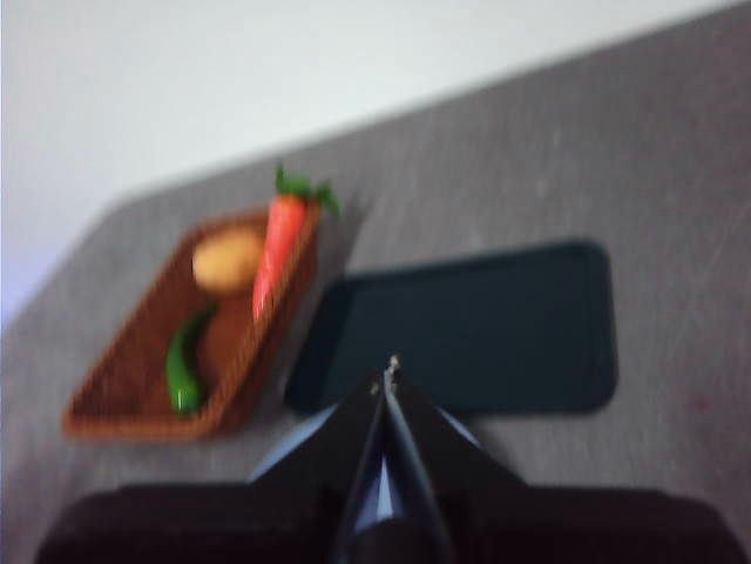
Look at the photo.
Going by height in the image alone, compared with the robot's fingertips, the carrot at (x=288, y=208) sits higher.
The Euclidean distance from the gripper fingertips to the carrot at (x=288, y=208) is 44.8 centimetres.
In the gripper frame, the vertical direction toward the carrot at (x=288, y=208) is down.
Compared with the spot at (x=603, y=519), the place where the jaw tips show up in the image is higher.
